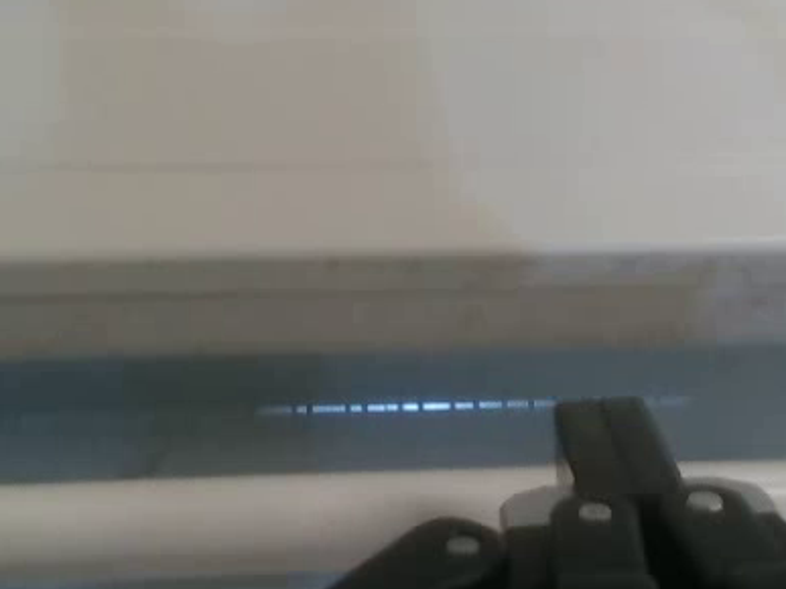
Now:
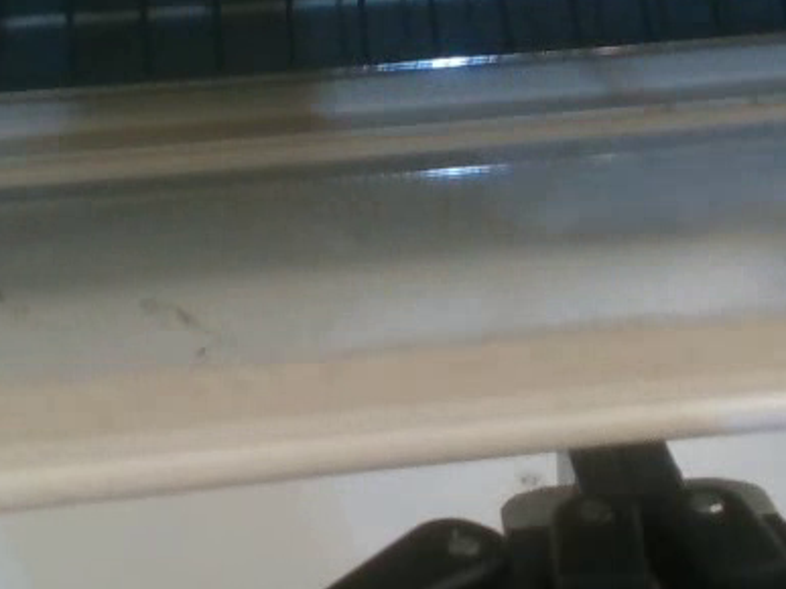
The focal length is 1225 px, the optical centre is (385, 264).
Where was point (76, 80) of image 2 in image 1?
[71, 477]
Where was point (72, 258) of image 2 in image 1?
out of view
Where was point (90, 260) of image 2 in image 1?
out of view
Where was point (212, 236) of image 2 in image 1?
out of view
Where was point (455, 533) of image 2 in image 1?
on the gripper
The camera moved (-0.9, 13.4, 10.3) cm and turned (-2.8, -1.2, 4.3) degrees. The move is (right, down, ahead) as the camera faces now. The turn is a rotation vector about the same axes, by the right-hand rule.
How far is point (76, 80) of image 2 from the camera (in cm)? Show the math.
Same point in image 1: (71, 477)
Lens distortion: small
With the camera's turn undone = (71, 477) rotated by (2.8, 1.2, -4.3) degrees = (115, 437)
Disparity in y = 437 - 80 = 357 px
Pixels from centre = 437 - 264 = 173 px
Depth = (focal length * move down - pixels from centre * move ahead) / disparity = (1225 * 13.4 - 173 * 10.3) / 357 = (16415 - 1781.9) / 357 = 14633.1 / 357 = 41.0 cm
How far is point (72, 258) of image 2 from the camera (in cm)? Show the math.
Same point in image 1: out of view, so can't triangulate
Depth by eye ~ 39.9 cm
